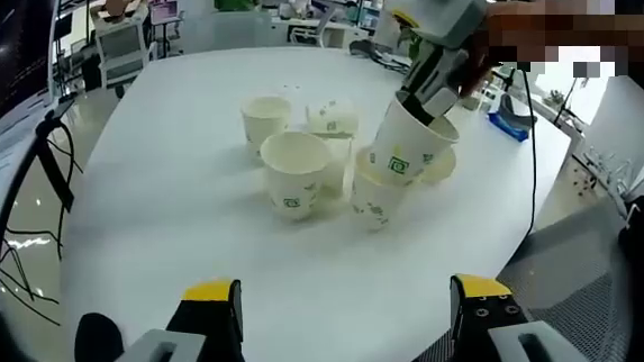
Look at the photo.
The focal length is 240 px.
Prompt: Do you know how wide the cup at (297, 156) is in inches? Tell me briefly.
Response: Maybe 2 inches.

Prompt: What's the real length of the cup at (297, 156), longest dimension in inches? Tell me briefly.
Response: Approximately 4 inches.

Prompt: From the camera, how far is the cup at (297, 156) in inches? Tell me briefly.
Response: It's roughly 10 inches from the lens.

